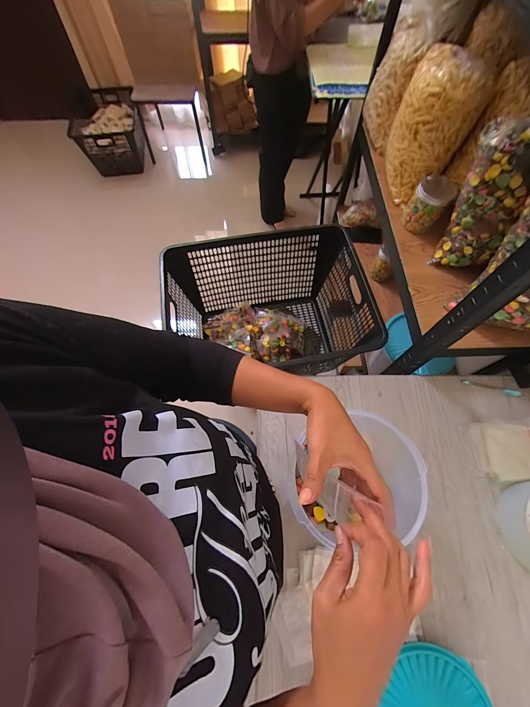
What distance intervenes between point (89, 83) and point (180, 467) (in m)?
2.50

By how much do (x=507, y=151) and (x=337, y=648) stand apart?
764 mm

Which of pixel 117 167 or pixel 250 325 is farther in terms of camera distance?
pixel 117 167

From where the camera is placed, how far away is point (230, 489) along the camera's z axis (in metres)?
0.27

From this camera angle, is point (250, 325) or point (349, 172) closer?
point (250, 325)

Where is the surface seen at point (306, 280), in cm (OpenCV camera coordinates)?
(14.9, -26.4, 102.8)

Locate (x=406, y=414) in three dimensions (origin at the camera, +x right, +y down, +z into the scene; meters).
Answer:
(0.330, 0.142, 0.664)

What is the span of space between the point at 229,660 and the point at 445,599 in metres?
0.54

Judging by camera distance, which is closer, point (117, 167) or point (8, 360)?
point (8, 360)

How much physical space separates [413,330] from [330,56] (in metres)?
1.13

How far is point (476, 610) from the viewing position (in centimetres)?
52.2

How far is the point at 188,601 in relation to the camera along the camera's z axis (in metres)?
0.19

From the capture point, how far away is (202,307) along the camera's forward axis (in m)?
1.05

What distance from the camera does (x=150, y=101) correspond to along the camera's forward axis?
1.72 metres

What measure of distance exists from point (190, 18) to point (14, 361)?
242.3 centimetres

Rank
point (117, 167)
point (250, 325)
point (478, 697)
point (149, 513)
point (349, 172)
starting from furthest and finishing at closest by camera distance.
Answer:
1. point (117, 167)
2. point (349, 172)
3. point (250, 325)
4. point (478, 697)
5. point (149, 513)

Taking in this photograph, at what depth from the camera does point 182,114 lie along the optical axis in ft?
6.54

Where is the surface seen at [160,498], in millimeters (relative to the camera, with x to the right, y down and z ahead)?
(-82, 114, 222)

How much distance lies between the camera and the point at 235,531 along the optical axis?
253mm

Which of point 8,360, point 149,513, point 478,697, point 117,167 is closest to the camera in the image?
point 8,360

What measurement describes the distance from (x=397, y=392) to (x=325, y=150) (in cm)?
191.9

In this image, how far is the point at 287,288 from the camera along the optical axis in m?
1.05

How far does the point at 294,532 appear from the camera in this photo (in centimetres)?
56.7
